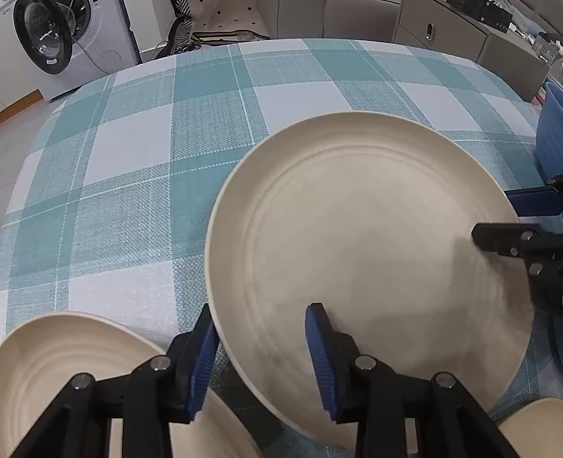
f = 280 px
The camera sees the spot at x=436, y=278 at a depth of 5.6 inches.
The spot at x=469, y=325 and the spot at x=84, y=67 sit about 62.8 inches from each other.
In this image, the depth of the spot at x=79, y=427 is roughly 1.6 inches.
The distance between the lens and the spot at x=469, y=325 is 4.9 inches.
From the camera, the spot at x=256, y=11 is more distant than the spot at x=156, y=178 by 45.8 inches.
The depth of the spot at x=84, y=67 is 36.3 inches.
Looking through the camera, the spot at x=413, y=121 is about 6.5 inches away.
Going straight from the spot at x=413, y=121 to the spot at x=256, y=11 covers 69.8 inches.
